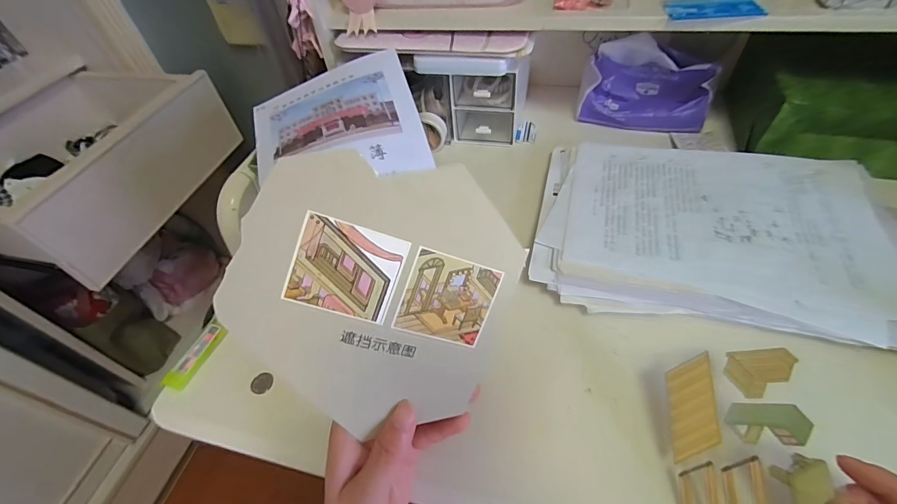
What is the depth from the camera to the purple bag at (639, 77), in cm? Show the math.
Opposite edges: (582, 77), (716, 77)
Actual size parallel to the image plane ≈ 17.0 cm
Size in the image = 716 - 582 = 134 px
Focal length ≈ 400 px
Distance = focal length · actual size / size in the image = 400 · 17.0 / 134 = 50.7 cm
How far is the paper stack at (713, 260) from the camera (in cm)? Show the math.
Opposite edges: (540, 211), (896, 258)
Actual size parallel to the image plane ≈ 34.3 cm
Size in the image = √((896 - 540)² + (258 - 211)²) = 359 px
Distance = focal length · actual size / size in the image = 400 · 34.3 / 359 = 38.2 cm
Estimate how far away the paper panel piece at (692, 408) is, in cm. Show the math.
Opposite edges: (688, 359), (698, 454)
Actual size parallel to the image plane ≈ 6.4 cm
Size in the image = √((698 - 688)² + (454 - 359)²) = 96 px
Distance = focal length · actual size / size in the image = 400 · 6.4 / 96 = 26.7 cm
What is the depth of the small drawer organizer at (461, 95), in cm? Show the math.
Opposite edges: (410, 86), (528, 86)
Actual size parallel to the image plane ≈ 15.6 cm
Size in the image = 528 - 410 = 118 px
Distance = focal length · actual size / size in the image = 400 · 15.6 / 118 = 52.9 cm
